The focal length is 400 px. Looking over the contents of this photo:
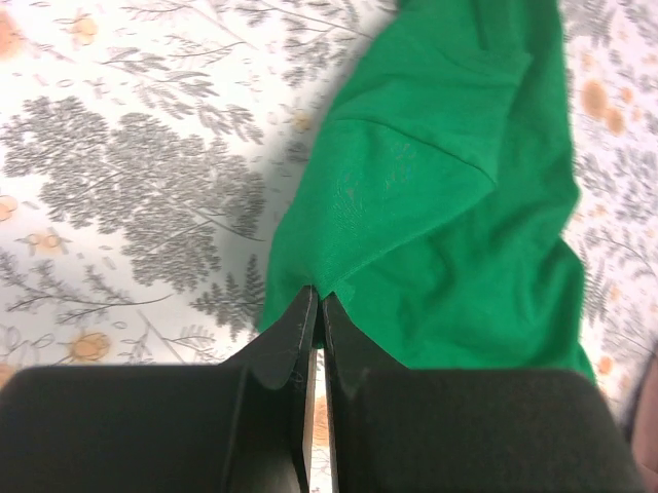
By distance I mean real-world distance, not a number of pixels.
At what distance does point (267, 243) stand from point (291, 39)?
14.9cm

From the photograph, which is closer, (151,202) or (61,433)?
(61,433)

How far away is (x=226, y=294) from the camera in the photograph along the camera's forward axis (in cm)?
27.4

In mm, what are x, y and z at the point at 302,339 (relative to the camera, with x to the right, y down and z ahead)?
(-4, 21, 95)

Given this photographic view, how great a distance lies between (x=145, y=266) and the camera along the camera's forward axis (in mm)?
253

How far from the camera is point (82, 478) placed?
0.028 metres

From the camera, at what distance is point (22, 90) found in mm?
226

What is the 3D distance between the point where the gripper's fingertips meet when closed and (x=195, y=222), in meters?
0.146

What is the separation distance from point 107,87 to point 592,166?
0.459 metres

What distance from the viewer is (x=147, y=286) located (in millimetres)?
254

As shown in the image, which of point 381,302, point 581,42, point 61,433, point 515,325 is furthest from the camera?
point 581,42

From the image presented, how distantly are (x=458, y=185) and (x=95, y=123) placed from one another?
238 millimetres

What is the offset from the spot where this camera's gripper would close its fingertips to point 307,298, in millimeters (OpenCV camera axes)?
(-3, -2, -19)

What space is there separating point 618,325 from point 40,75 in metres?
0.575

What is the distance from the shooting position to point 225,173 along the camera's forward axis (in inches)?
10.72

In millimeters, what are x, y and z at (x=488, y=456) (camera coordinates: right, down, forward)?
(12, 15, 29)

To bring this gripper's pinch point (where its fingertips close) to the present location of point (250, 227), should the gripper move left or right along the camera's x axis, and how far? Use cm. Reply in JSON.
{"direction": "left", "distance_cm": 4.7}

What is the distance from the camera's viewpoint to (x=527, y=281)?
0.358 meters

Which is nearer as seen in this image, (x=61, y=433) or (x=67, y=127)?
(x=61, y=433)

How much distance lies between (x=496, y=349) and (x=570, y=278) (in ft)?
0.325

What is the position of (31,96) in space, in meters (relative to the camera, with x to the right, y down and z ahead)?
(-0.166, -0.088, 0.228)

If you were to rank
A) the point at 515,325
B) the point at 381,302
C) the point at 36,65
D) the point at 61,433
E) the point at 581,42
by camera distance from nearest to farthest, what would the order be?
the point at 61,433 → the point at 36,65 → the point at 381,302 → the point at 515,325 → the point at 581,42

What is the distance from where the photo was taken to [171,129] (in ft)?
0.846

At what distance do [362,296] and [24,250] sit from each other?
0.721 ft

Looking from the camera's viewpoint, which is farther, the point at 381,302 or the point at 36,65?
the point at 381,302

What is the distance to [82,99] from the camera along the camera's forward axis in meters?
0.238

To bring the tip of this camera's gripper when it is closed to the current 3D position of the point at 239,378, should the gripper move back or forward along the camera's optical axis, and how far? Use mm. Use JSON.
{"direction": "back", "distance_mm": 116}
